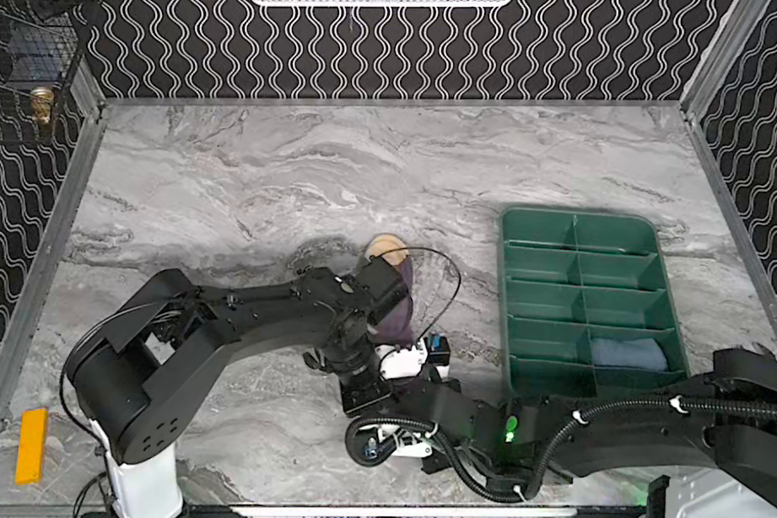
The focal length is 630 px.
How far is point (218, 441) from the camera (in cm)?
85.1
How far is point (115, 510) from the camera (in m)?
0.643
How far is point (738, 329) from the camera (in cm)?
94.1
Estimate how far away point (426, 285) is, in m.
0.986
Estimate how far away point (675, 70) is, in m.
1.206
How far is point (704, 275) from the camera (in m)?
0.999
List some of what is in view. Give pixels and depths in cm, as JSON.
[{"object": "yellow block", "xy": [29, 457], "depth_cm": 82.1}, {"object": "brass padlock", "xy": [42, 99], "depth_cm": 83.4}, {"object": "black wire basket", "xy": [0, 63], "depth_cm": 94.8}]
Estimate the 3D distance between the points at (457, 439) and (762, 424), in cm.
27.3
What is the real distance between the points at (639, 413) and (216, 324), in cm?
35.8
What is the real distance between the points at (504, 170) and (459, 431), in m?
0.579
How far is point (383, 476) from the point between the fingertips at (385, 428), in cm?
5.9
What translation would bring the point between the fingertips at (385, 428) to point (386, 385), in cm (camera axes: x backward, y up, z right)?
6.8, 8.1, -0.1
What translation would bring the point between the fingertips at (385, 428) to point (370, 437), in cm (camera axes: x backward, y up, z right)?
11.5, 3.6, -2.1
